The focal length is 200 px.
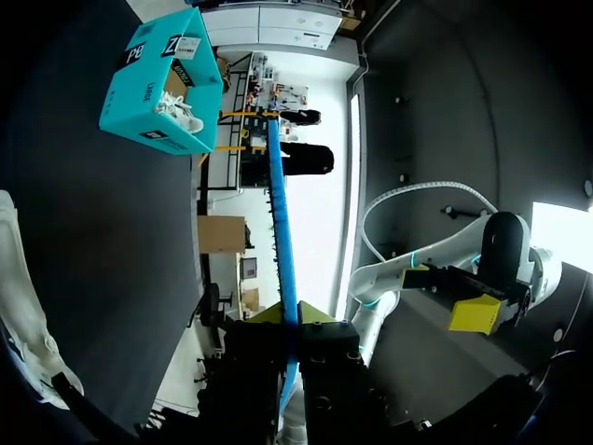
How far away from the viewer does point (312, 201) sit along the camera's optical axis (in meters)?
3.30

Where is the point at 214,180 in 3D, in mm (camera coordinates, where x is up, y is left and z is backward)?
(706, 1357, -3039)

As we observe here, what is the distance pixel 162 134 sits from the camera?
335 mm

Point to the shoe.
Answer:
(20, 288)

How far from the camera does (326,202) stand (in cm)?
335.9

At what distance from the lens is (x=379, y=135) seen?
116.19 inches

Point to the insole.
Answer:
(282, 213)

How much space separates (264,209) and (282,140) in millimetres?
1186

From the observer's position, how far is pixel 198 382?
1.98 m

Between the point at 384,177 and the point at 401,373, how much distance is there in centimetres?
347.3

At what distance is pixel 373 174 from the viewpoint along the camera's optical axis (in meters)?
3.01

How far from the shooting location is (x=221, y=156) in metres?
3.01

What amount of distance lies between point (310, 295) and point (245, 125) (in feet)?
10.27

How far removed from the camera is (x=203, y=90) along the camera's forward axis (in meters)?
0.55

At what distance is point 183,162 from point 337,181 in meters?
2.97

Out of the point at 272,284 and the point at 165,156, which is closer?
the point at 165,156

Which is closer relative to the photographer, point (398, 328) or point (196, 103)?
point (196, 103)

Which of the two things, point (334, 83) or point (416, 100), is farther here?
point (334, 83)

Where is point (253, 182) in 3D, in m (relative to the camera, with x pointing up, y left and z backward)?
(0.563, 0.606, -2.678)
